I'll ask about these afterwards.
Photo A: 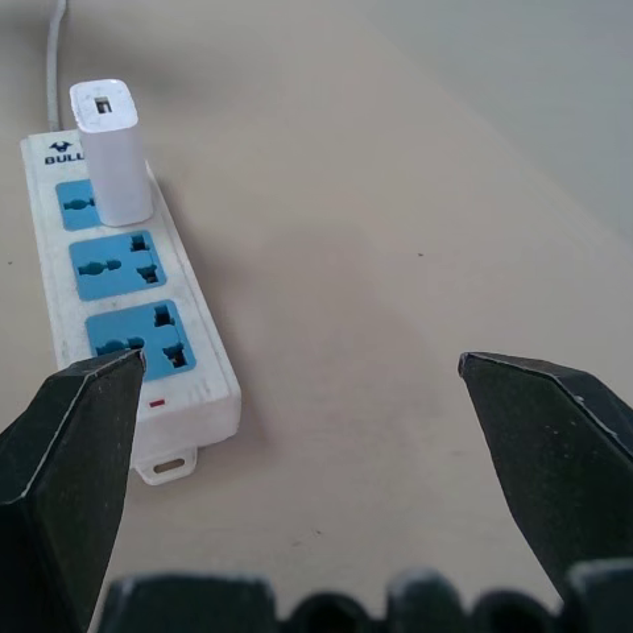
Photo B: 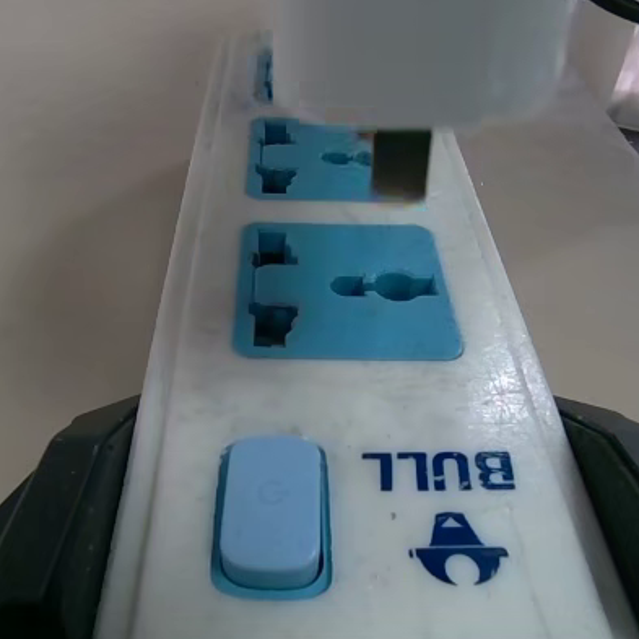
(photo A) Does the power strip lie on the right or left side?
left

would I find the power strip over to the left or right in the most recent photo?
right

